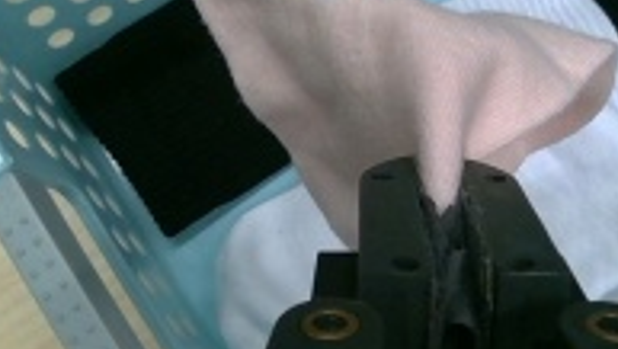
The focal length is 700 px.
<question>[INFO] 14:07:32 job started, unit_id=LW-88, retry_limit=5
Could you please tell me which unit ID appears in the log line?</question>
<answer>The unit ID is LW-88.</answer>
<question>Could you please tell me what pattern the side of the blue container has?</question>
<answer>Rows of oval holes</answer>
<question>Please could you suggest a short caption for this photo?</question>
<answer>Gripper holding pink fabric</answer>
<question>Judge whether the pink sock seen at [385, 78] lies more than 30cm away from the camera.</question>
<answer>No.</answer>
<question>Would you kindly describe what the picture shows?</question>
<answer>A black gripper pinches a piece of pale pink fabric above a light blue plastic basket that holds a black item and white fabric.</answer>
